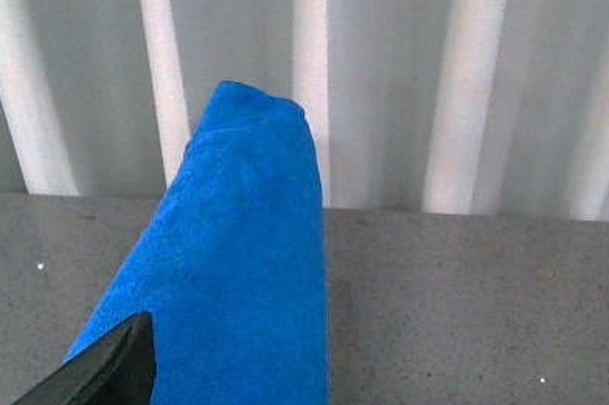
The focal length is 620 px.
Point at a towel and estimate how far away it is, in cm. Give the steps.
Location: (230, 294)
Edge pixels: (92, 311), (327, 311)
Size in pixels = 327 − 92 = 235 px
Real size ≈ 12.9 cm
Depth = focal length × real size ÷ size in pixels = 620 × 12.9 ÷ 235 = 34.0 cm
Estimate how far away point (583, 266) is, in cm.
61.4
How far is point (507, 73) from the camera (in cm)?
60.2
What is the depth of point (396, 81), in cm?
62.8
